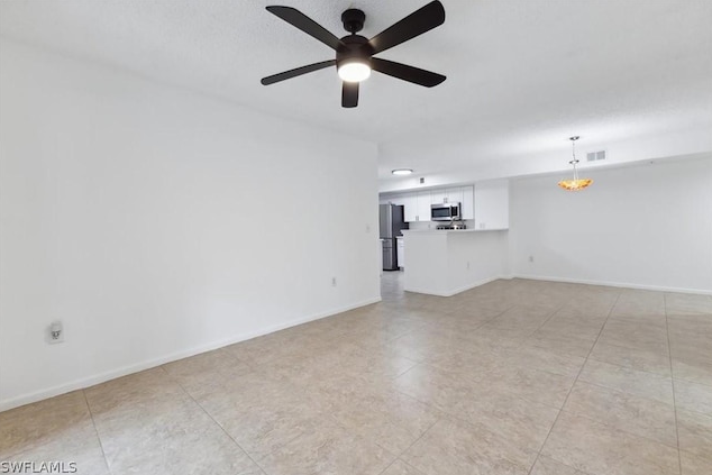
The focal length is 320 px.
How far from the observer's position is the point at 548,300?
4833 millimetres

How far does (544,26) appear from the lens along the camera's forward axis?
80.8 inches

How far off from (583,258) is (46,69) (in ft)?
25.6

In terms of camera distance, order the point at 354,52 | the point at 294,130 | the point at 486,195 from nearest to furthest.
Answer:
the point at 354,52, the point at 294,130, the point at 486,195

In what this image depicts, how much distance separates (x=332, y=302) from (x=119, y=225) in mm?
2494

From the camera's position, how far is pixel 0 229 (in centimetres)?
210

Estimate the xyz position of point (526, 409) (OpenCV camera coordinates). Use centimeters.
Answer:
(107, 108, 200)

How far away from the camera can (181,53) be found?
231cm

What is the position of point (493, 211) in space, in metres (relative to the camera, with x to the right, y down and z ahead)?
(2.99, -0.56, 6.90)

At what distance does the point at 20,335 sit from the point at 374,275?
369 centimetres

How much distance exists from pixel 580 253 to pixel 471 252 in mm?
2196

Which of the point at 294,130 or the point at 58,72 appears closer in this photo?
the point at 58,72

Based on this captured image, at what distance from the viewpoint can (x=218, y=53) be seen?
2.32 metres

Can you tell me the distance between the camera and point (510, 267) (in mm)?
6977

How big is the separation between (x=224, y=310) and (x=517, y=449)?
2645 mm

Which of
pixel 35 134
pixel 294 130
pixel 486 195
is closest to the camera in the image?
pixel 35 134

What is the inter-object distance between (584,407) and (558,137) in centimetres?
394

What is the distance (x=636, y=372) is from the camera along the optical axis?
8.13ft

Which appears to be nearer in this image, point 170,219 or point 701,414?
point 701,414

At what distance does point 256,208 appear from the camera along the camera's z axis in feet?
11.2

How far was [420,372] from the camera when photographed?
2.53m

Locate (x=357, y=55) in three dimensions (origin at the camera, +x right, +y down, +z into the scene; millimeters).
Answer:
(9, -1066, 1858)

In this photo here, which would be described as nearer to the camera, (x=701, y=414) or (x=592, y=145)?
(x=701, y=414)
